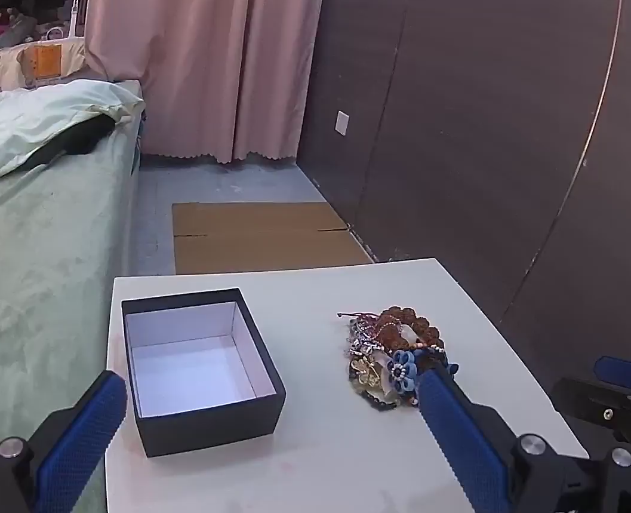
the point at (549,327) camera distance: 27.0 inches
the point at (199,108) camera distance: 61.7 inches
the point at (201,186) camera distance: 62.8 inches
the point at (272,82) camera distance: 63.3 inches
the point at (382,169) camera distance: 49.8 inches
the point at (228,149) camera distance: 66.5 inches
